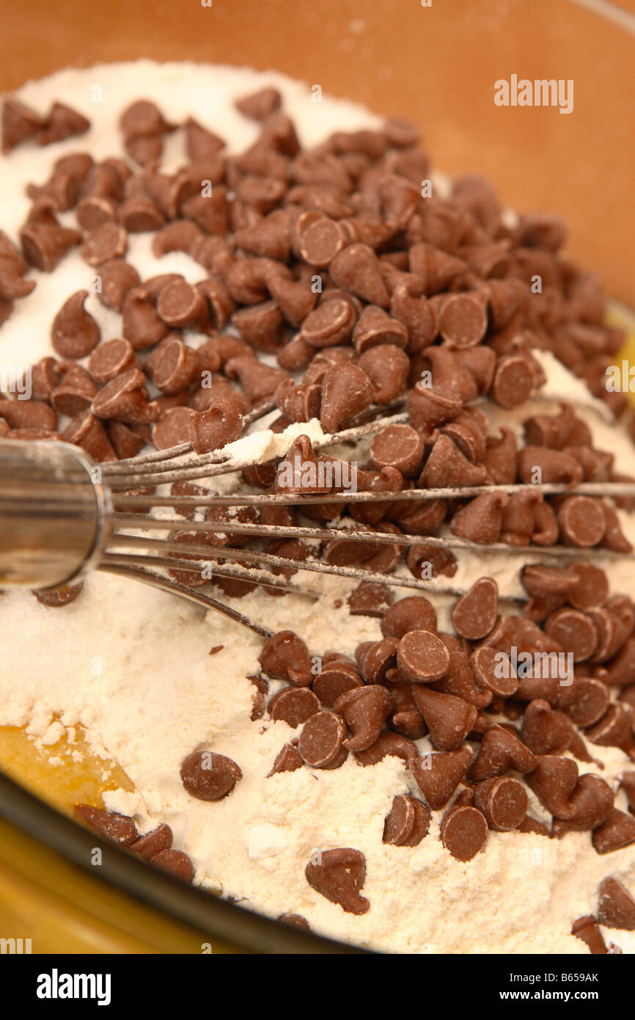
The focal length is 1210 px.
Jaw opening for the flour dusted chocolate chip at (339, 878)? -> approximately 0.8 cm
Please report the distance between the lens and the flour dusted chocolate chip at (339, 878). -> approximately 16.9 cm
